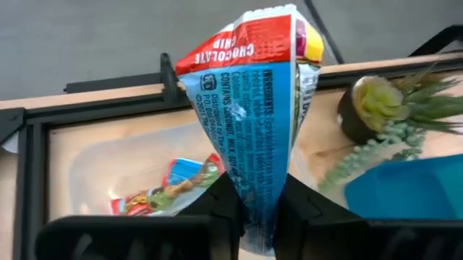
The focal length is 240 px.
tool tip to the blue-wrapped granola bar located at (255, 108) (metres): 0.056
